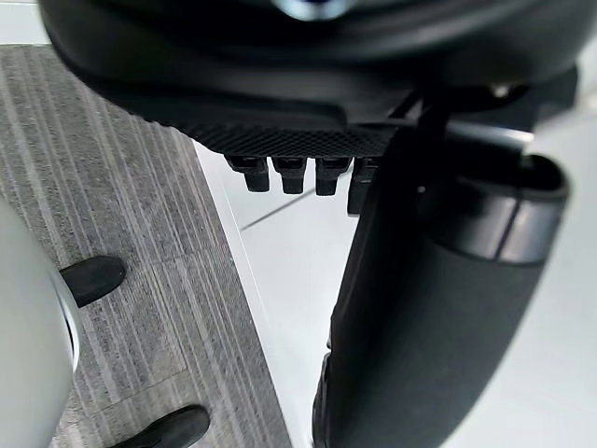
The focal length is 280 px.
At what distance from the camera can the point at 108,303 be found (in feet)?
1.648

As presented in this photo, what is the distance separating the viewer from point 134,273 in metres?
0.527

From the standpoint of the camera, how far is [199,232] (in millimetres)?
592

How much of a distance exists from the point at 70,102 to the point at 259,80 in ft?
2.263

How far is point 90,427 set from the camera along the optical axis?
465 mm

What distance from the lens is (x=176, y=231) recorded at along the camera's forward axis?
572 mm

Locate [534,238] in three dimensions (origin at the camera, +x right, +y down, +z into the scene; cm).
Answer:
(3.0, 0.0, 3.7)

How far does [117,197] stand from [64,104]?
0.638ft

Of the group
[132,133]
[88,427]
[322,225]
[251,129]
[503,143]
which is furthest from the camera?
[132,133]

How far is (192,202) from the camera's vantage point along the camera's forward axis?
0.595 meters

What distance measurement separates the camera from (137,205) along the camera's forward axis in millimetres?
544

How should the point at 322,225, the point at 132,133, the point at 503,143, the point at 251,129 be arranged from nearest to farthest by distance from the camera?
the point at 503,143, the point at 251,129, the point at 322,225, the point at 132,133

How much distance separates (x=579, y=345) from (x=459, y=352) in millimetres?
163

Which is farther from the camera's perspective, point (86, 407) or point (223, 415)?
point (223, 415)

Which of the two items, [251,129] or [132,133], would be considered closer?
[251,129]

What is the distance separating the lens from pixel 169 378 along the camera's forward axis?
53.2 centimetres

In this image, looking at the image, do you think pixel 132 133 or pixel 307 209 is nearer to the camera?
pixel 307 209

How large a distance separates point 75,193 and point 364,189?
22.90 inches

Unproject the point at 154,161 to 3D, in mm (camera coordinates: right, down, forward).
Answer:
(-324, -153, 569)

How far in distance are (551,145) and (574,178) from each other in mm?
19

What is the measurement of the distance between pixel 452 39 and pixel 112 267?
0.610 meters

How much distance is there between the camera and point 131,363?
1.658 ft

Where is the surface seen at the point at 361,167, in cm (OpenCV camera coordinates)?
(2.4, -3.3, 13.2)
